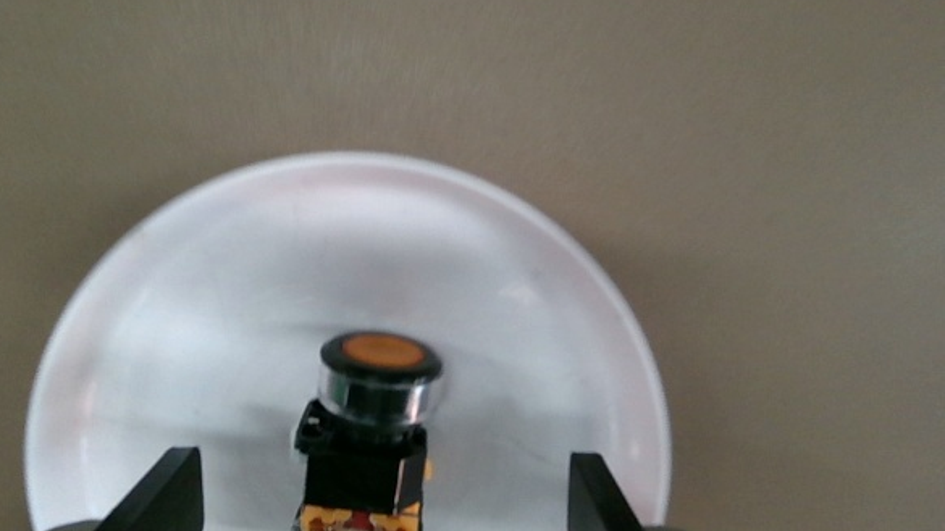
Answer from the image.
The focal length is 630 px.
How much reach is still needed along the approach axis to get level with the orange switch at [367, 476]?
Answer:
8 mm
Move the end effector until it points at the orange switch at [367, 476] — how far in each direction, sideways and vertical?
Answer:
7 mm to the left / 7 mm down
